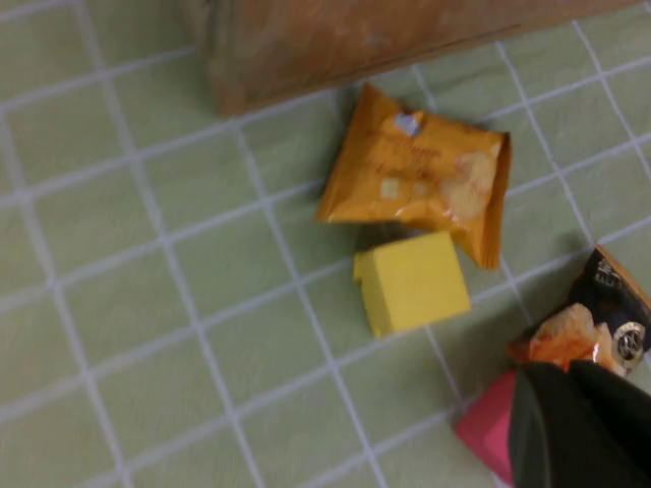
Find the distance between the surface at (x=260, y=338) and the camera. Use m. Leave out the unit.

0.27

What's the range from the camera to the dark snack packet near (x=585, y=330) in m? Leave out the unit.

0.27

Of the surface at (x=563, y=377) and the surface at (x=203, y=330), which is a longer way from the camera?

surface at (x=203, y=330)

How much distance separates the camera from the small orange snack packet near (x=418, y=182) in m? Leave out the unit.

0.27

Estimate depth: the yellow cube near (x=412, y=282). Use m. Leave out the unit.

0.25

Estimate how far from the lens the surface at (x=487, y=255) is. Use m. Leave out the unit.

0.28

What distance separates the surface at (x=569, y=349) from the camera in m? Leave out the unit.

0.27

